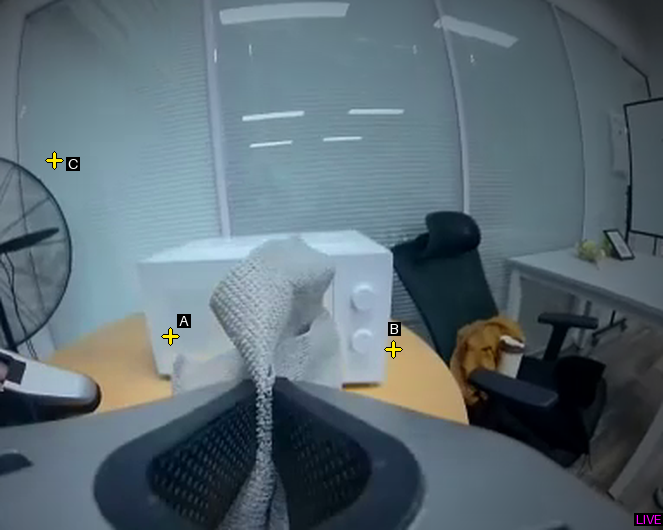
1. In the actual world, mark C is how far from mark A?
115.6 cm.
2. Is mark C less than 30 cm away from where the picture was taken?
No.
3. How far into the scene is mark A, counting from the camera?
42.9 cm.
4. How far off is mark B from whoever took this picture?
62.0 cm.
